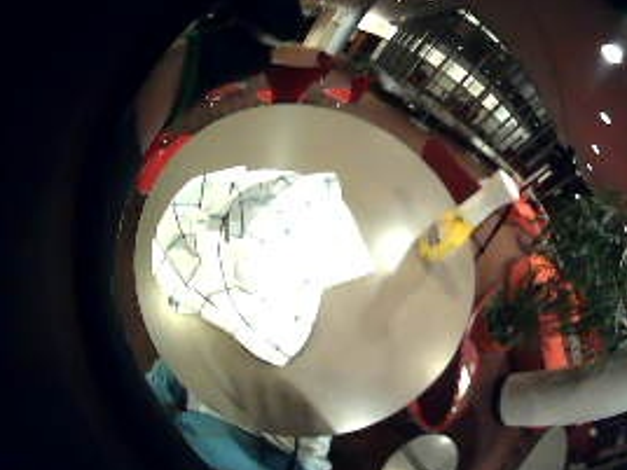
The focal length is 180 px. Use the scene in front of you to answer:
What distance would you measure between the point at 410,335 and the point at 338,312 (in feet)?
0.505

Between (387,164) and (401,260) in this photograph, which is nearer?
(401,260)

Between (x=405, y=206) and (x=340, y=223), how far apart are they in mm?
212

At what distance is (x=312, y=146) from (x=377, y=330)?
525mm

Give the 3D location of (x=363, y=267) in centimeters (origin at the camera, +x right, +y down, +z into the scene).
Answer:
(9.8, 6.6, 34.2)

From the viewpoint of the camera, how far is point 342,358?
258 millimetres

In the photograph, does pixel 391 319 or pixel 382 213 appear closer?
pixel 391 319

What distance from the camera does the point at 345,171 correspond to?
1.591 feet

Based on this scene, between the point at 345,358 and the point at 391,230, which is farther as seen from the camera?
the point at 391,230

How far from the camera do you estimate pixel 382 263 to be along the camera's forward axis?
35.5 centimetres

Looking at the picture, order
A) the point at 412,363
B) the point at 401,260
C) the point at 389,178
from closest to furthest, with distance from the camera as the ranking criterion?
the point at 412,363
the point at 401,260
the point at 389,178

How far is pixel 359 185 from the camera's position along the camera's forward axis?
46.6cm

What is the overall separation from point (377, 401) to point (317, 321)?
18.3 centimetres

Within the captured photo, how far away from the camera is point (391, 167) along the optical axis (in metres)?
0.534

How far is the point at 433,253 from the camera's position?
0.336 meters

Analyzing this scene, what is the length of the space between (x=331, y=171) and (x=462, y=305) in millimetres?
497

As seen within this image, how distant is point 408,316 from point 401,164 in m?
0.507

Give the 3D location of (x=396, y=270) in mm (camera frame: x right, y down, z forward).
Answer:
(175, 77, 349)

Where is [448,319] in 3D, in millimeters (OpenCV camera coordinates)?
(289, 196, 292)

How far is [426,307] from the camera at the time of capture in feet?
1.006

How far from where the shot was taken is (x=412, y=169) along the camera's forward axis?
1.787 feet

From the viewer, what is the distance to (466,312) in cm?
29.9

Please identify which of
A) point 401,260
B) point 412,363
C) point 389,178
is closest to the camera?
point 412,363
